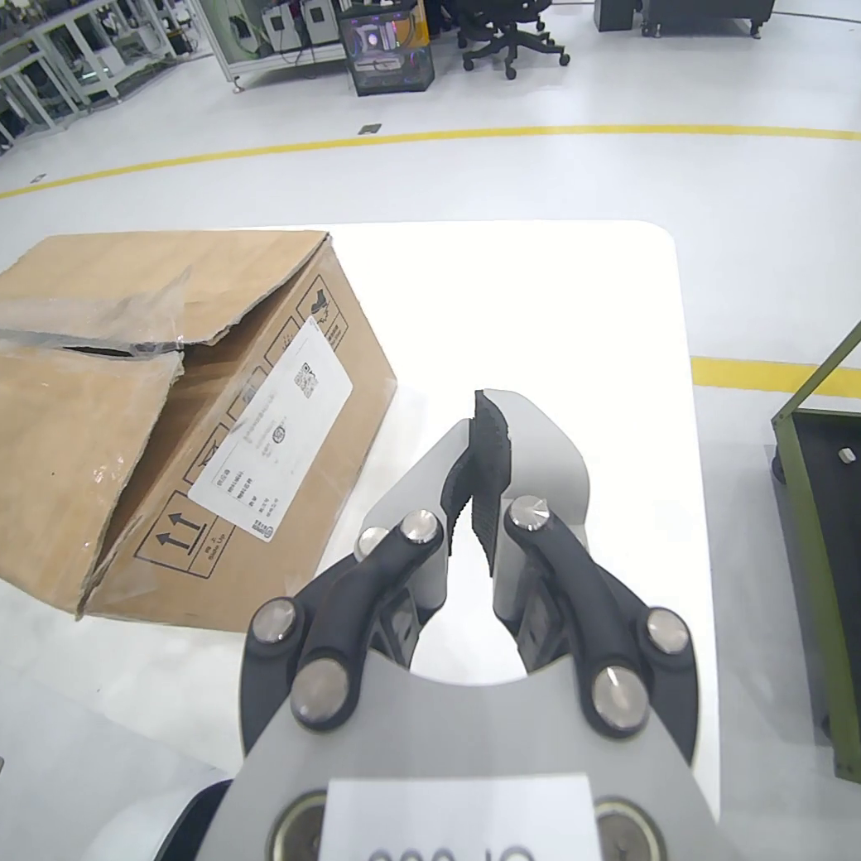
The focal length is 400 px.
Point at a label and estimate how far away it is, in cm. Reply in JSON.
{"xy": [252, 478], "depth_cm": 23.1}
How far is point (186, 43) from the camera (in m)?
3.509
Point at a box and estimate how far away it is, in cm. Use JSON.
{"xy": [175, 408], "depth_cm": 19.9}
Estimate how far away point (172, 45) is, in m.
3.493
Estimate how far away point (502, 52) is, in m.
2.463
